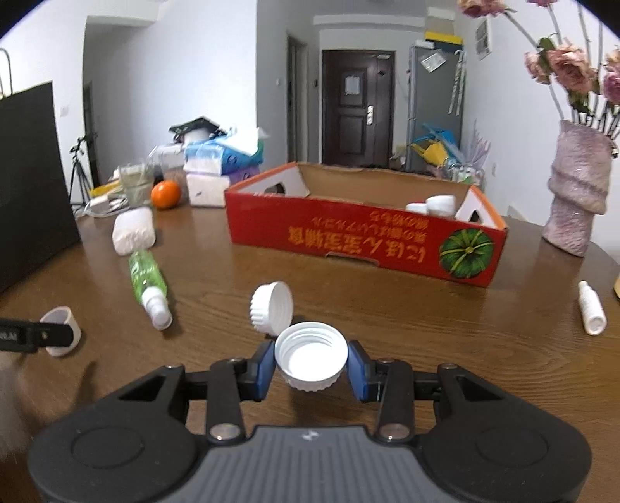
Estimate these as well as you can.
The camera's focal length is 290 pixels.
Input: Say the depth of the spot at pixel (164, 356). I need it in meters.
Output: 0.20 m
Input: Estimate depth: the spot at pixel (211, 44). I need it in meters.
Output: 2.07 m
Input: what depth is the spot at pixel (373, 371) at
I need it in meters.
Output: 0.10 m
Input: How far into the scene is the spot at pixel (329, 50), counting from the camera? I need it in meters.
Output: 3.55 m
Input: depth of the spot at pixel (79, 319)
I need it in meters.
Output: 0.23 m
Input: camera to the spot at pixel (435, 147) distance pls
I need it in meters.
Output: 2.20 m
Input: quick q: the spot at pixel (326, 65) under 6 m from the cam?
Output: yes
